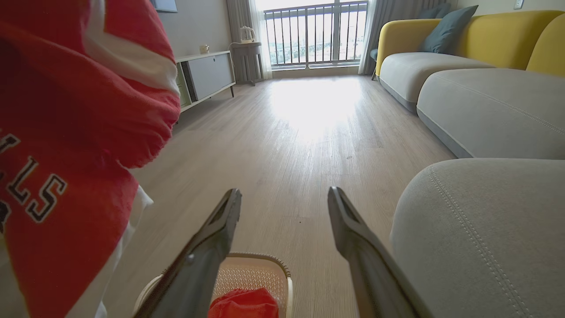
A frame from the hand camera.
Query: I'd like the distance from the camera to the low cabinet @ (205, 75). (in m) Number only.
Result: 1.946
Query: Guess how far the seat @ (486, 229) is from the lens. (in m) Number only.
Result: 0.286
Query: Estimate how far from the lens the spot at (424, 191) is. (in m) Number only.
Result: 0.421
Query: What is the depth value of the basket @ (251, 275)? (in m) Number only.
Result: 0.482
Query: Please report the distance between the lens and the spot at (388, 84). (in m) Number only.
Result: 2.016
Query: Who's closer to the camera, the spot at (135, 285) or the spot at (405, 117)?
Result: spot at (135, 285)
